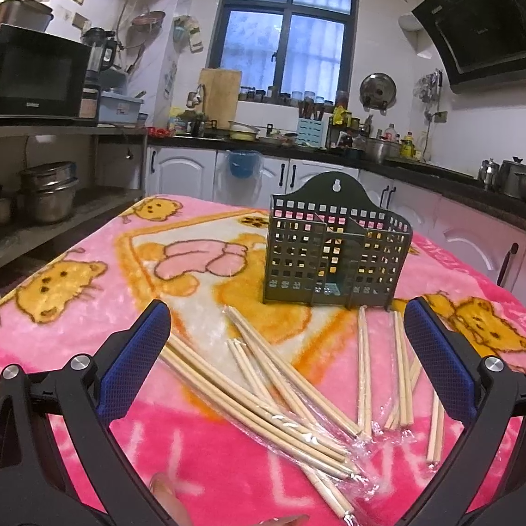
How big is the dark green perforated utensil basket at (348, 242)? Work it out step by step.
Physical size ≈ 17.3 cm
Opposite edges: (334, 304), (345, 174)
Size in pixels = sqrt((345 - 334)^2 + (304 - 174)^2) = 130 px
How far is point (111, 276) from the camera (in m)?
0.326
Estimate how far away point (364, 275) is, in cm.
33.7
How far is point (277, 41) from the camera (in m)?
1.967
